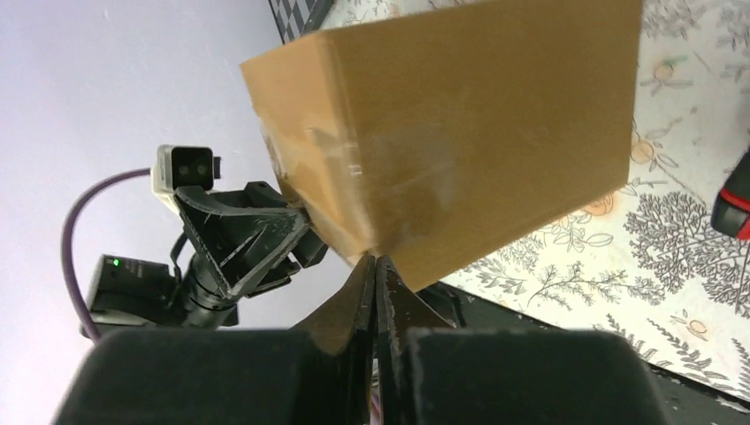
To line up with the gripper, the red-and-black cutter at (730, 216) must be moved to the left in this image.
The box at (446, 115), when compared with the red-and-black cutter at (730, 216) in the photo, sits on the left.
The box at (446, 115) is the target; the vertical direction the red-and-black cutter at (730, 216) needs to travel in the image is up.
